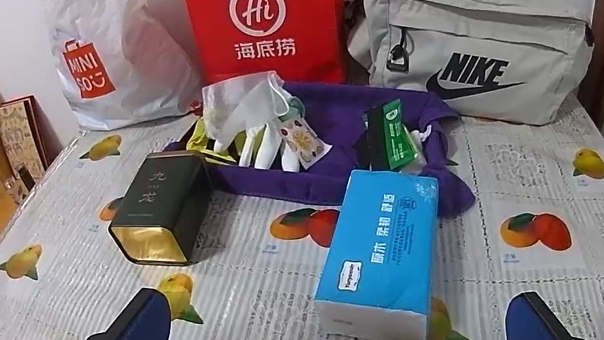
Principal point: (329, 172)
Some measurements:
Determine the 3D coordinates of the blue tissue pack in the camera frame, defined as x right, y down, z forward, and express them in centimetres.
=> 2.8, 7.8, 29.7
